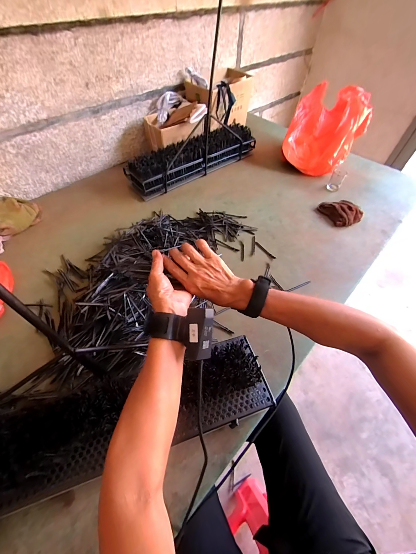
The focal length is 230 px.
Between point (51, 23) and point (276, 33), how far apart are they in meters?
1.072

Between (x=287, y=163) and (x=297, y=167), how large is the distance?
0.050 m

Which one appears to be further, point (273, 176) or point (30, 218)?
point (273, 176)

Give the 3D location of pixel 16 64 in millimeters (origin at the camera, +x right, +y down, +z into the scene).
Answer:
(-546, -608, 665)

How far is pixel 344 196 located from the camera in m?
0.893

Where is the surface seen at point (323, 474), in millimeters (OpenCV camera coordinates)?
(241, 413, 487)

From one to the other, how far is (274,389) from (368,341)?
267mm

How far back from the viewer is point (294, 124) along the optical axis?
37.35 inches

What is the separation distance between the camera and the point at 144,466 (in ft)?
0.804

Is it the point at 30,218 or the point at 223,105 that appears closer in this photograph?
the point at 30,218

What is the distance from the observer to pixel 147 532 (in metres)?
0.203

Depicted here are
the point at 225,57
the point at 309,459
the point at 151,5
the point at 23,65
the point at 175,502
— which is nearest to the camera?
the point at 175,502

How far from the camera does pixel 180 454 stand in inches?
17.41

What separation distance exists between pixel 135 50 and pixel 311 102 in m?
0.692

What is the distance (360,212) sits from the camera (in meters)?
0.822

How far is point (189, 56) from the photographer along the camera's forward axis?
973 mm

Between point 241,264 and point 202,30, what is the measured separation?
97.9cm

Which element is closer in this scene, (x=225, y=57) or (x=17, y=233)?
(x=17, y=233)

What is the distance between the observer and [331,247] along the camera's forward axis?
2.508 feet

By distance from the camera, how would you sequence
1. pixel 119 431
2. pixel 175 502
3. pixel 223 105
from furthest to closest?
1. pixel 223 105
2. pixel 175 502
3. pixel 119 431

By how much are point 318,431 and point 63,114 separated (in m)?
1.527

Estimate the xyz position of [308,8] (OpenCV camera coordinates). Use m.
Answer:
(0.500, -1.341, 1.164)

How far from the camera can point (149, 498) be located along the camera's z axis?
0.231 metres
